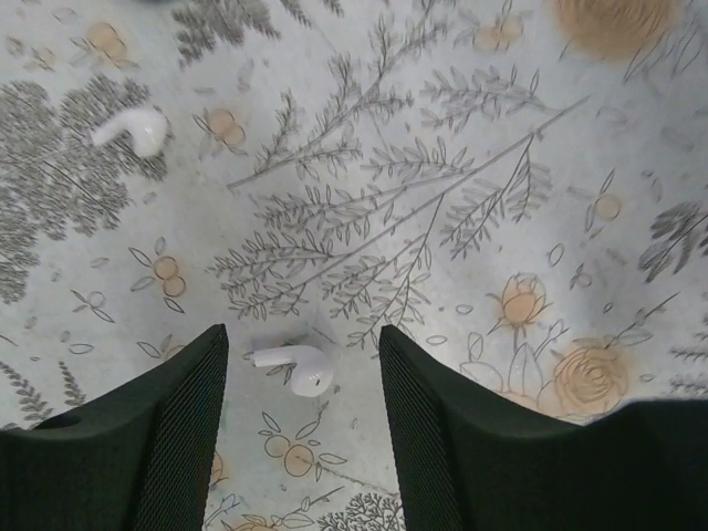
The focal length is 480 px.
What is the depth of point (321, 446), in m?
0.185
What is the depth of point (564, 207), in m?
0.177
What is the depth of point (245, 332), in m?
0.186
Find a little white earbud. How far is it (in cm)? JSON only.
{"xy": [312, 375], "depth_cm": 18.4}
